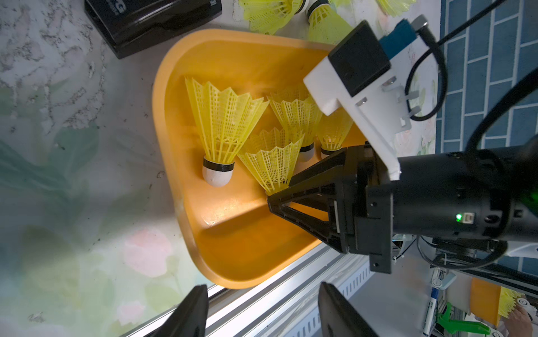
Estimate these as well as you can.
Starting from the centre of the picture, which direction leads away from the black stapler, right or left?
right
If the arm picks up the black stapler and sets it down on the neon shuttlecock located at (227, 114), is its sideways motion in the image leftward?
no
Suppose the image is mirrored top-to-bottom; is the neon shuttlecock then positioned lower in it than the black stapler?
no
